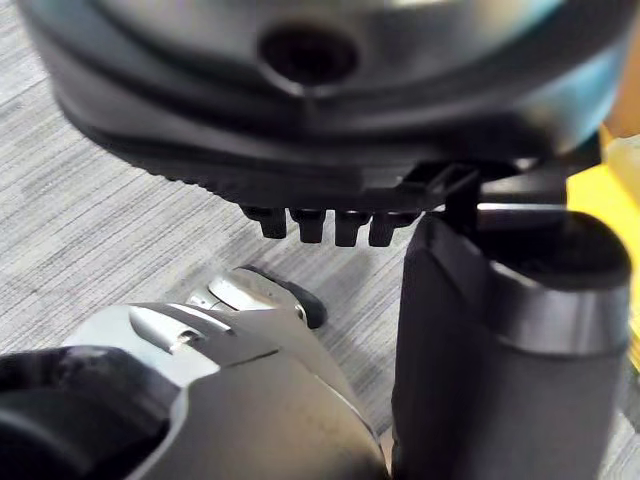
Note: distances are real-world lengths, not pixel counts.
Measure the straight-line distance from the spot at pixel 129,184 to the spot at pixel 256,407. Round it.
About 64 cm.
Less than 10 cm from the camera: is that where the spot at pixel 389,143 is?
Yep.
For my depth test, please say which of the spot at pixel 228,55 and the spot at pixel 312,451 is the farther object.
The spot at pixel 312,451.
